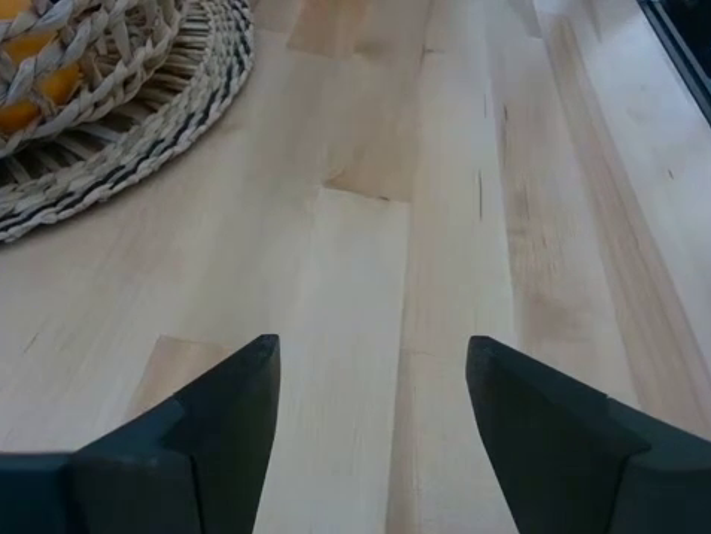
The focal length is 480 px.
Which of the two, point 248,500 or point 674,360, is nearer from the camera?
point 248,500

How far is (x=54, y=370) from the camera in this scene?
162mm

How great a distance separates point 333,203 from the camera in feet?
0.773

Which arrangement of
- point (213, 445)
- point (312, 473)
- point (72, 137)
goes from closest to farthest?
point (213, 445)
point (312, 473)
point (72, 137)

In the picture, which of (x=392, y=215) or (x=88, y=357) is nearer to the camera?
(x=88, y=357)

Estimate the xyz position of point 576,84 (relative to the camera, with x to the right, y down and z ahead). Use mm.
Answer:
(156, -130, 350)

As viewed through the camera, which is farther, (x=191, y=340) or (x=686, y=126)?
(x=686, y=126)

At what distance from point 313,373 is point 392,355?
32mm

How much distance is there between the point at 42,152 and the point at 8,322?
0.295 feet

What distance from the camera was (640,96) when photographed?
1.150ft

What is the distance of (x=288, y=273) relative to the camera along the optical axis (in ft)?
0.673

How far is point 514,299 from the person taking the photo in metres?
0.216

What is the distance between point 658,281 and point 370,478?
0.173m

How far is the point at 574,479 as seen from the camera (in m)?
0.068

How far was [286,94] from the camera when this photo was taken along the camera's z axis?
28.8 cm

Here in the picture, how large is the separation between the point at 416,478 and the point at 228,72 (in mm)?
243

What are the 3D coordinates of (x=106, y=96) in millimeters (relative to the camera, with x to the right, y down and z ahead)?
(-118, -81, 222)

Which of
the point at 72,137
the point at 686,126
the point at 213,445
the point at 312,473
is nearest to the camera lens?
the point at 213,445

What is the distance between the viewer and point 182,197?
223 mm

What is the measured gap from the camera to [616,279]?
234mm

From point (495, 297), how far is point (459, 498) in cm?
8.9

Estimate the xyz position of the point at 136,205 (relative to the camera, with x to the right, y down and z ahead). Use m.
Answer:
(-0.100, -0.028, 0.216)

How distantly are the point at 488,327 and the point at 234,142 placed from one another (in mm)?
158
